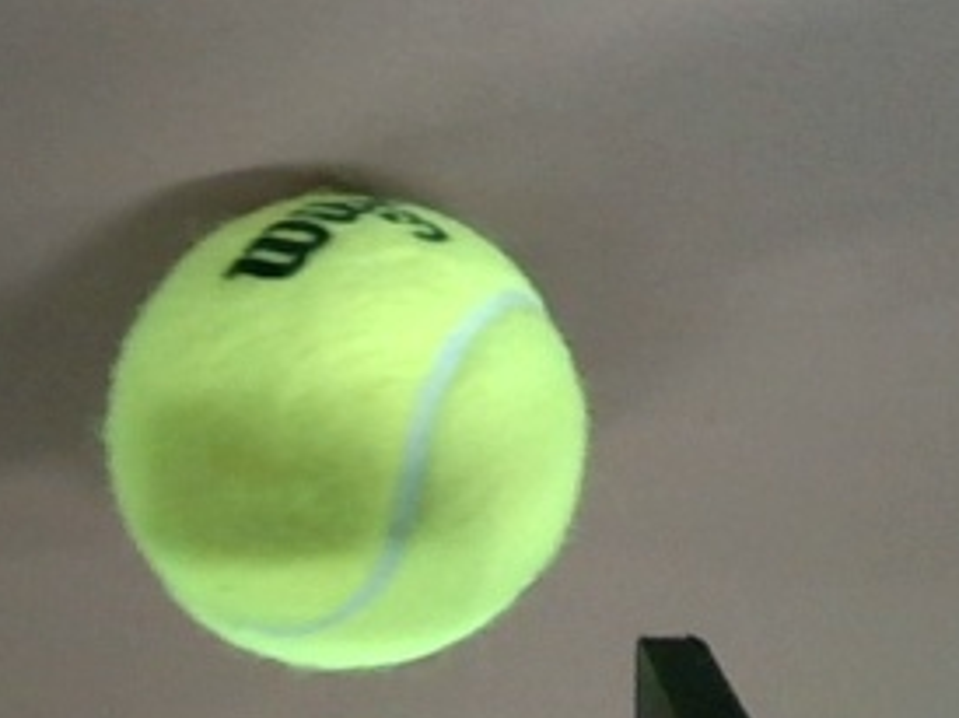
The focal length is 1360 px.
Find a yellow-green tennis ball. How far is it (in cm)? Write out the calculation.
Position in the image: (344, 429)
Opposite edges: (177, 601), (514, 264)
Apparent size = √((514 − 177)² + (601 − 264)²) = 477 px
Real size ≈ 6.6 cm
Depth = focal length × real size / apparent size = 1360 × 6.6 / 477 = 18.8 cm
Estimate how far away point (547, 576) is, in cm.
26.2
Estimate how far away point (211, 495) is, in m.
0.177
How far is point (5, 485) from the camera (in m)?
0.240
